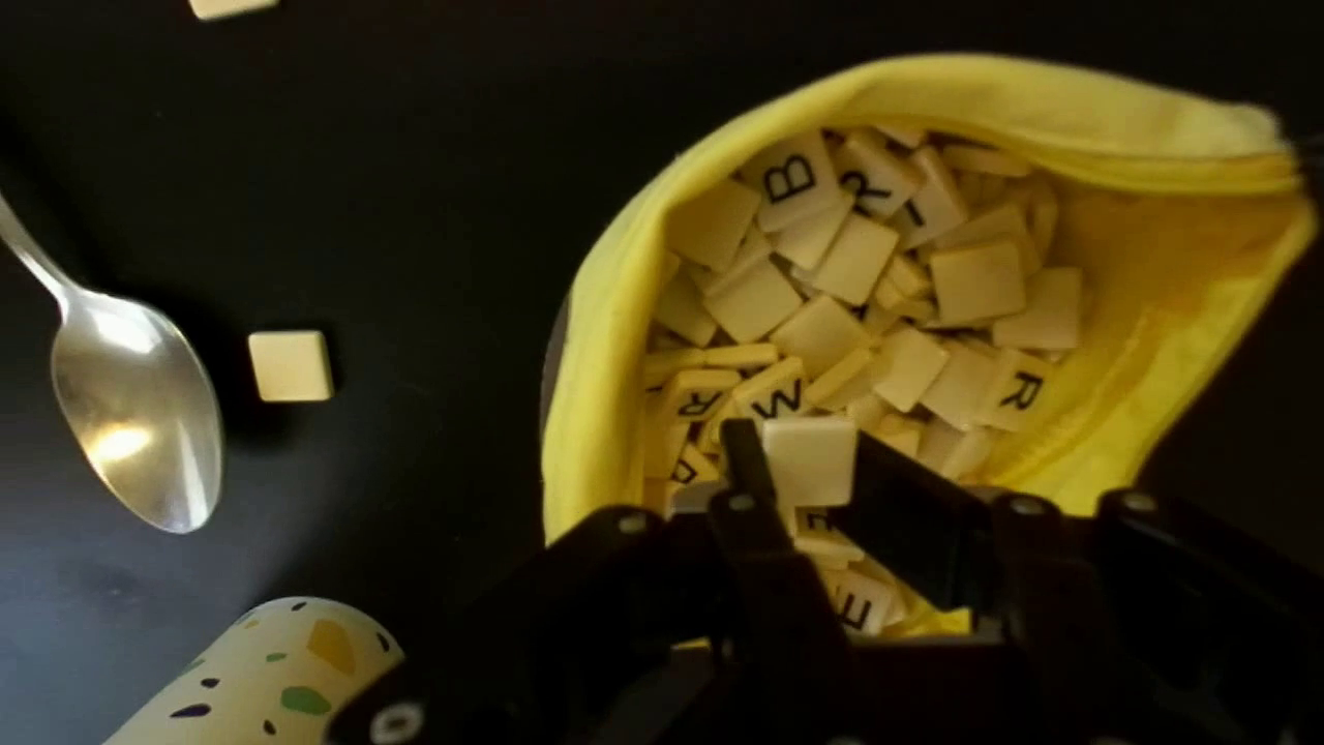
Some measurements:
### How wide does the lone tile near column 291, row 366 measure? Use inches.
0.8

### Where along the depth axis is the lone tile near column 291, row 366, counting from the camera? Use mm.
200

